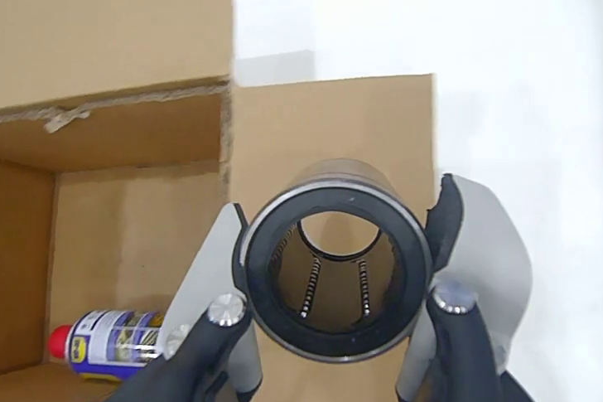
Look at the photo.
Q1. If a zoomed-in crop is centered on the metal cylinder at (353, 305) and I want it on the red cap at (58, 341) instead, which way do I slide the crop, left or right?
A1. left

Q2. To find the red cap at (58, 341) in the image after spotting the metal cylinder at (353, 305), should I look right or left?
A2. left

